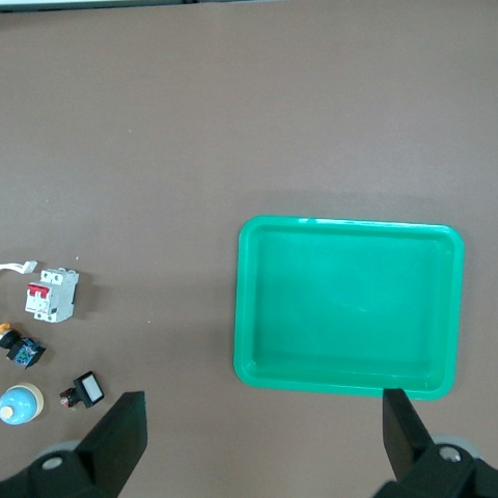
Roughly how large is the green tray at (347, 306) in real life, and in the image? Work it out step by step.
Real span ~ 33.4 cm
Edges: (236, 299), (459, 313)
Span in pixels = sqrt((459 - 236)**2 + (313 - 299)**2) = 223 px
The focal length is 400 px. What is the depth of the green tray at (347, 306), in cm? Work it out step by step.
Depth = focal length * real span / span in pixels = 400 * 33.4 / 223 = 59.9 cm
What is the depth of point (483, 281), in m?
0.608
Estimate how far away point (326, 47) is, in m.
0.607
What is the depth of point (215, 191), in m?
0.631
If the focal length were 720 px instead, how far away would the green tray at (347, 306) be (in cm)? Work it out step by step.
Depth = focal length * real span / span in pixels = 720 * 33.4 / 223 = 107.8 cm
